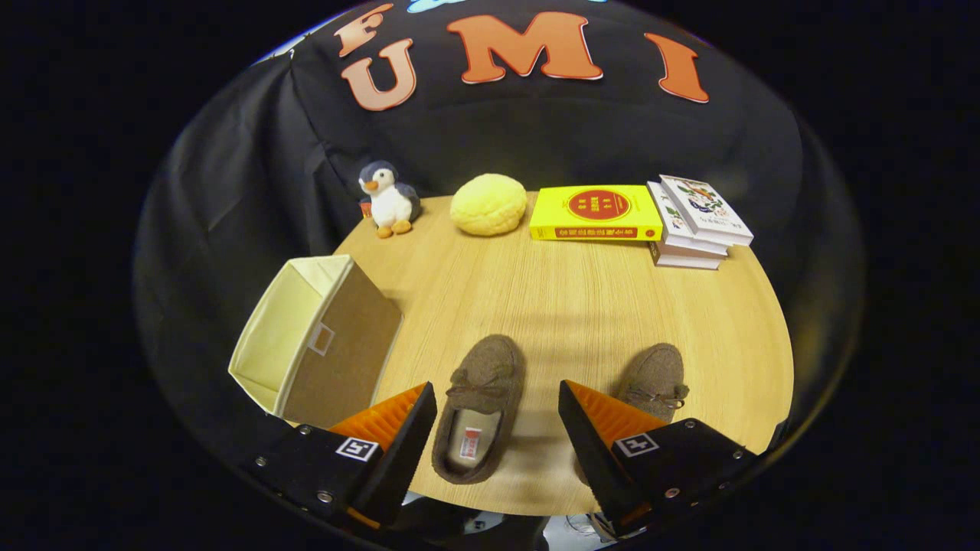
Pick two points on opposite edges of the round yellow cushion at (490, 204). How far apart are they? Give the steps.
Real span ≈ 16.3 cm
Endpoints: (451, 204), (526, 204)
Span in the image = 526 - 451 = 75 px
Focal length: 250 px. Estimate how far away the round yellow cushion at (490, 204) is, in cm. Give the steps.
Distance from the camera = focal length × real span / span in the image = 250 × 16.3 / 75 = 54.3 cm
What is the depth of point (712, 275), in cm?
38.2
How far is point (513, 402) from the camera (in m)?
0.28
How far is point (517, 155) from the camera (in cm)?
66.1
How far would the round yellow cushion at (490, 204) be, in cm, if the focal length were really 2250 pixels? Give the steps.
Distance from the camera = focal length × real span / span in the image = 2250 × 16.3 / 75 = 489.0 cm
